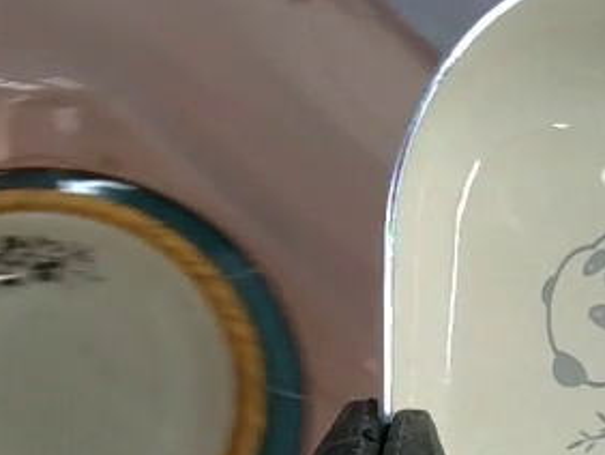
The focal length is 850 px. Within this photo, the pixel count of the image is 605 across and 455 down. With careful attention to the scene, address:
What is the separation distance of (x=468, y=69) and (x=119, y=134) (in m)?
0.321

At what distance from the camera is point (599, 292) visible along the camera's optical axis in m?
0.182

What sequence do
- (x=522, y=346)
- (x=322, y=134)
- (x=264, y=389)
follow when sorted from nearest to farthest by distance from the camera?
(x=522, y=346), (x=264, y=389), (x=322, y=134)

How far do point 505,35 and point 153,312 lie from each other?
0.250m

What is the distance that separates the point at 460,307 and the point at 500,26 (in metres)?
0.061

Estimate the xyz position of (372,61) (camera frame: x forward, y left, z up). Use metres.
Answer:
(0.562, -0.047, 0.107)

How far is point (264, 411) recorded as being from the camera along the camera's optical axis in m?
0.385

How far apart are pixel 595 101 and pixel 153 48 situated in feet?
1.183

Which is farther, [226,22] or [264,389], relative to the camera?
[226,22]

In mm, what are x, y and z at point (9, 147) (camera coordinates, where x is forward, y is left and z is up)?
(451, 144, 38)

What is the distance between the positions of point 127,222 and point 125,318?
45 millimetres

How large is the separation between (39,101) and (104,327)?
5.66 inches

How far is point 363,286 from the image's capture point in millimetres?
480

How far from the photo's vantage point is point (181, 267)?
402 millimetres

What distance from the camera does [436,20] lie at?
0.601 metres

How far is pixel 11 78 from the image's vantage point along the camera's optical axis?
46.9 centimetres

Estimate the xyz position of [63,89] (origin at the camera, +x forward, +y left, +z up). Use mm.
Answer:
(476, 124, 71)

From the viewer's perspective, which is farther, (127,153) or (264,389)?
(127,153)

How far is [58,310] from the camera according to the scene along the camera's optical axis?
383 mm

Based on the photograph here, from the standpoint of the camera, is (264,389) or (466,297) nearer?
(466,297)

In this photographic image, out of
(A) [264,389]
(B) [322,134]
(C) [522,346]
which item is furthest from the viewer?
(B) [322,134]

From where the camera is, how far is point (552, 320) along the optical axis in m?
0.181

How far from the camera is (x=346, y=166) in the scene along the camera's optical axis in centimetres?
51.5
